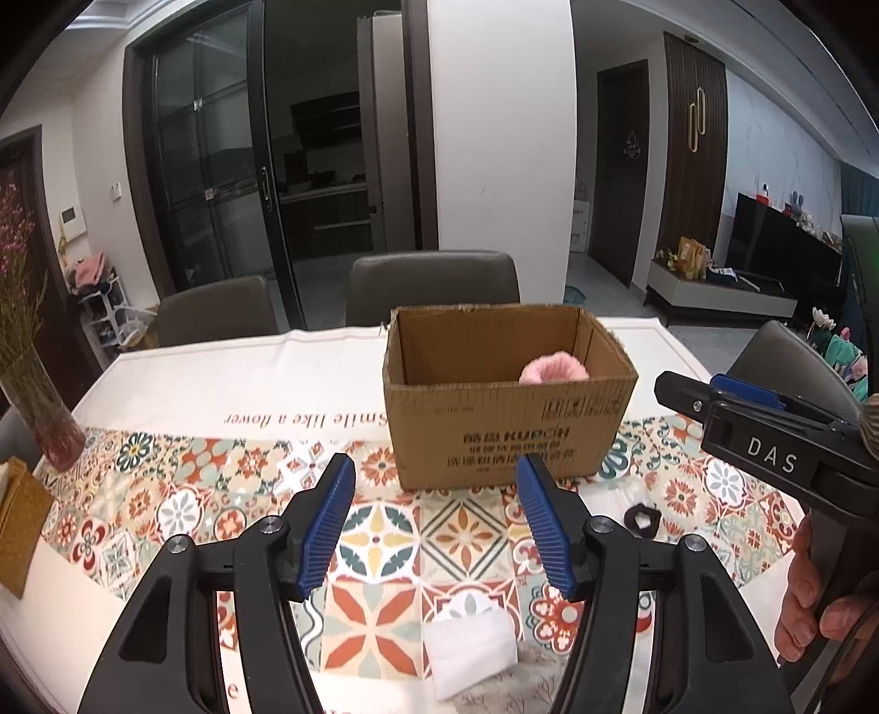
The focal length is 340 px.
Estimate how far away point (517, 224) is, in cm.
129.2
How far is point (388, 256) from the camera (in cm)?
68.8
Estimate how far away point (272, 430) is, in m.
0.440
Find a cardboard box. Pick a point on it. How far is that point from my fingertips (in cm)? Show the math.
Where the fingertips would meet: at (434, 461), depth ≈ 13.1 cm
Cardboard box: at (462, 417), depth ≈ 28.4 cm
Forward = object depth - fingertip depth = 28.4 - 13.1 = 15.3 cm
Right of the fingertips ≈ 2.3 cm
Down from the fingertips ≈ 0.3 cm
Distance = sqrt(forward^2 + right^2 + down^2) = sqrt(15.3^2 + 2.3^2 + 0.3^2) = 15.5 cm
